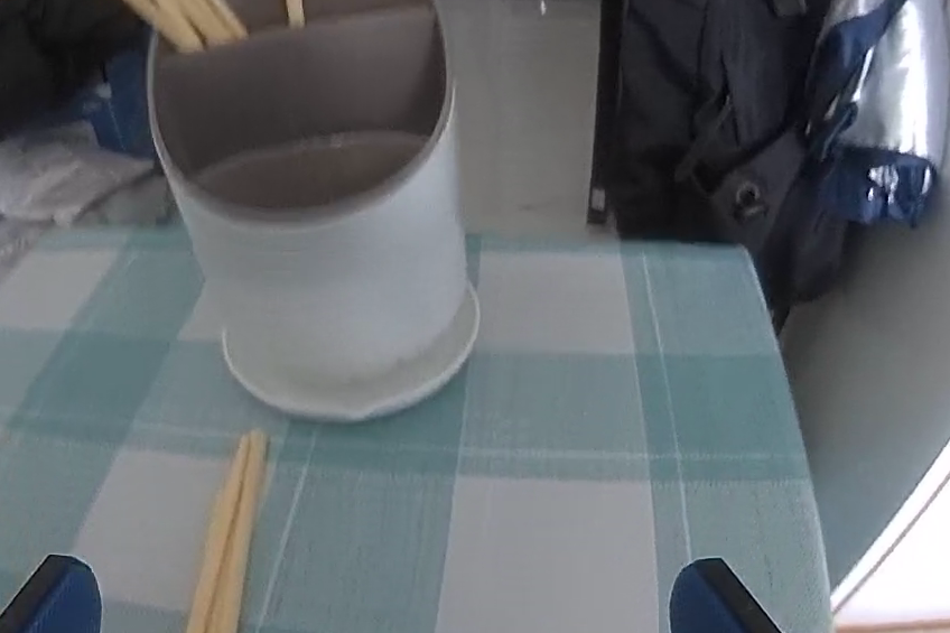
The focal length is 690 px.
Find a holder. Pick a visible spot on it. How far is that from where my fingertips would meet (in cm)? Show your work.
Where the fingertips would meet: at (398, 554), depth ≈ 12.9 cm
Holder: at (326, 214), depth ≈ 21.2 cm
Ahead = object depth - fingertip depth = 21.2 - 12.9 = 8.3 cm
Right of the fingertips ≈ -2.2 cm
Down from the fingertips ≈ -8.3 cm
Distance = sqrt(ahead^2 + right^2 + down^2) = sqrt(8.3^2 + (-2.2)^2 + (-8.3)^2) = 11.9 cm
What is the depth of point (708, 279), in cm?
32.7
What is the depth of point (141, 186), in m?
1.152
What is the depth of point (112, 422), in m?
0.298
